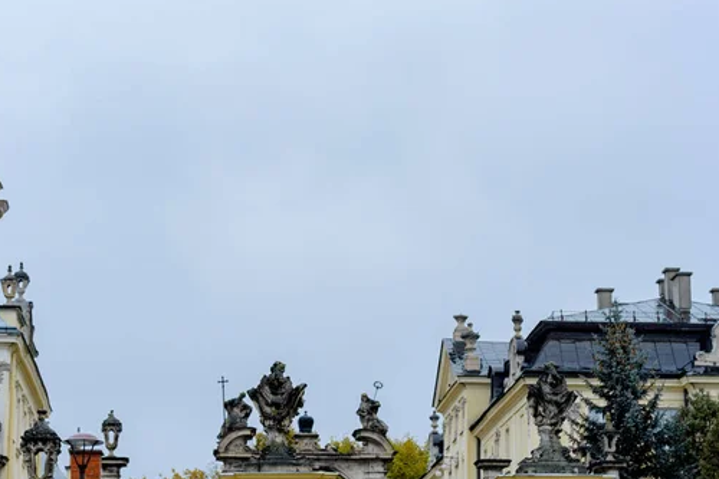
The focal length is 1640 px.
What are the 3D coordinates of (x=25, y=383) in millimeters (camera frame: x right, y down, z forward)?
(-9753, 4195, 47938)

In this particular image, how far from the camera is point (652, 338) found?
62.4 m

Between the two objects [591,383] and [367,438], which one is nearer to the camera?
[367,438]

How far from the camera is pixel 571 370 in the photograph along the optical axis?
60199 millimetres

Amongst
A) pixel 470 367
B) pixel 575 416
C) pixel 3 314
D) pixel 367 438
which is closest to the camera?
pixel 367 438

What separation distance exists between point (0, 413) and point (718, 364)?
29.4 m

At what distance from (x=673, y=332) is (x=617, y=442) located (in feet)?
42.3

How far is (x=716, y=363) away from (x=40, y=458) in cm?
2495

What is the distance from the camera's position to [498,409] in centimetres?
6728

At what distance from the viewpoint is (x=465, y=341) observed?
3031 inches

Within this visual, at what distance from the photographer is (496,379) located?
71288mm

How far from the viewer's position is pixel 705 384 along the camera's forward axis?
60.8 m

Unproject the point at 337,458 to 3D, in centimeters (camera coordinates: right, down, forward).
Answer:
(-46, 451, 3383)

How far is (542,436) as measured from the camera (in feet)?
88.1

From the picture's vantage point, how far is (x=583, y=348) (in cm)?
6149

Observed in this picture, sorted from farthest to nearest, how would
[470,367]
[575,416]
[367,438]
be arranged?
[470,367] → [575,416] → [367,438]

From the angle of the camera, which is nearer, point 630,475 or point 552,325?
point 630,475

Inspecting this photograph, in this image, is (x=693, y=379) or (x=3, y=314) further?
(x=693, y=379)

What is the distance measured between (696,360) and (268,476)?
38087mm

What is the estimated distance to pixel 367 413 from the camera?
111 ft

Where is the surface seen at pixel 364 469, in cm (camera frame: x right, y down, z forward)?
(10, 475, 3386)

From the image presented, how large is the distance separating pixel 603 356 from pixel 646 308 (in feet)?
39.8

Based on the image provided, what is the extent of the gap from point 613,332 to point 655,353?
25.0ft
